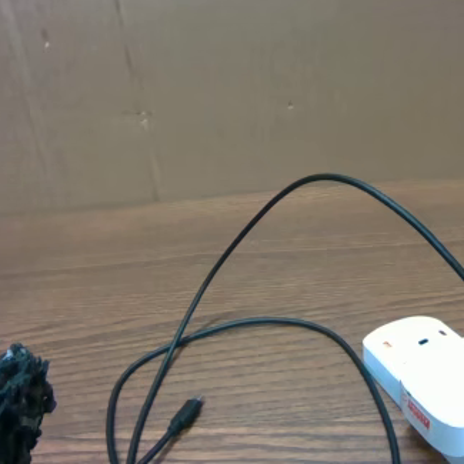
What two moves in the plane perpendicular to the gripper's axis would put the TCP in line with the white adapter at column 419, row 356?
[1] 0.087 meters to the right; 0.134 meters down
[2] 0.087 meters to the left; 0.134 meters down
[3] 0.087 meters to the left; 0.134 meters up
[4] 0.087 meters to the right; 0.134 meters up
[1] 0.087 meters to the right; 0.134 meters down
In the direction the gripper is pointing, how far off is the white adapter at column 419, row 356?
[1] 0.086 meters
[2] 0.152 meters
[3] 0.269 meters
[2] 0.152 meters
